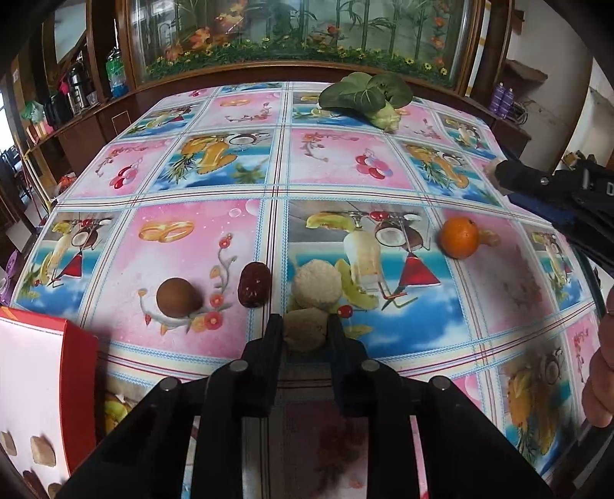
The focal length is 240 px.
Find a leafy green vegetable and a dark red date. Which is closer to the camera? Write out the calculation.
Leafy green vegetable: pixel (365, 96), depth ≈ 27.0 cm
Dark red date: pixel (253, 285), depth ≈ 12.8 cm
Compare the depths: 12.8 < 27.0
Closer: dark red date
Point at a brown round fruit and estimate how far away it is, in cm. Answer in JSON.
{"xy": [177, 297], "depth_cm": 11.4}
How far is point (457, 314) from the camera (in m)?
0.136
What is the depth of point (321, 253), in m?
0.160
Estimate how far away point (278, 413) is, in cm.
10.1
